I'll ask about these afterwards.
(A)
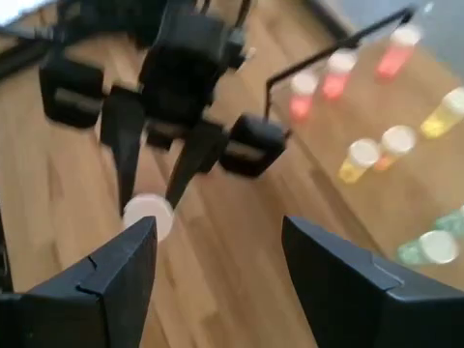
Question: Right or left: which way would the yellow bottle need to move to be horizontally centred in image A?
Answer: left

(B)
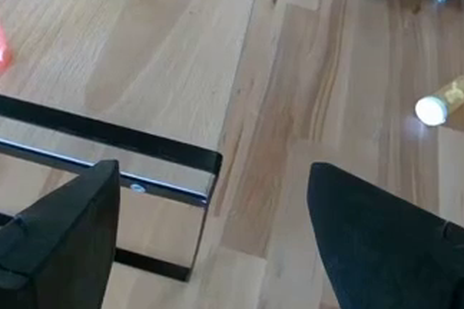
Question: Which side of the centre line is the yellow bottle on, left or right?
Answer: right

